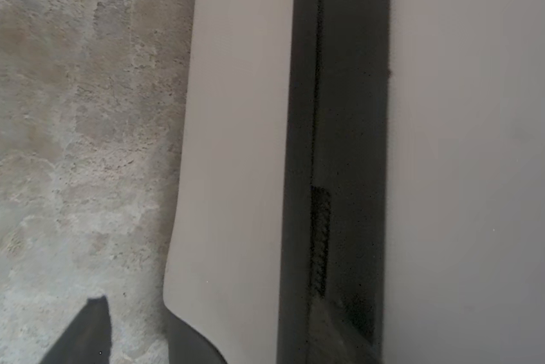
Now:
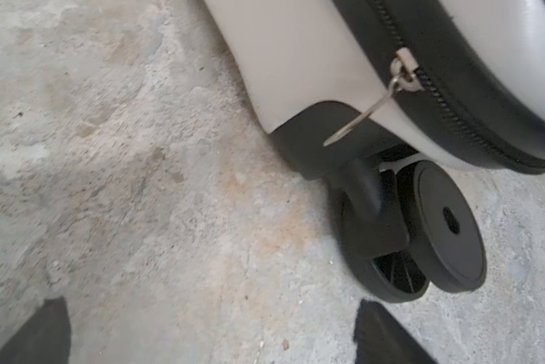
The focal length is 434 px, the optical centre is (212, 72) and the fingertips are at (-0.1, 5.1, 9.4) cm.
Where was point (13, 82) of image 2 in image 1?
[73, 299]
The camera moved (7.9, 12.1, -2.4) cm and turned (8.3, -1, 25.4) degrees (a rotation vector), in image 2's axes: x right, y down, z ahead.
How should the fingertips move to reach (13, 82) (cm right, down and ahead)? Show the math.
In image 1: (73, 299)
Lens distortion: small
With the camera's turn undone = (73, 299) rotated by (-8.3, 1, -25.4) degrees = (203, 425)
Shift in y = 425 - 82 = 343 px
Pixels from centre = 425 - 72 = 353 px
Depth = (focal length · move down - pixels from centre · move ahead) / shift = (434 · 12.1 - 353 · (-2.4)) / 343 = (5251.4 - (-847.2)) / 343 = 6098.6 / 343 = 17.8 cm
Right of the camera = (x - centre x) · depth / focal length = (13 - 212) · 17.8 / 434 = -8.2 cm
Down from the camera = (y - centre y) · depth / focal length = (82 - 72) · 17.8 / 434 = 0.4 cm
Offset = (right, down, depth) - fingertips = (-8.2, 0.4, 17.8) - (-0.1, 5.1, 9.4) = (-8.1, -4.7, 8.4) cm
Between the fingers? no
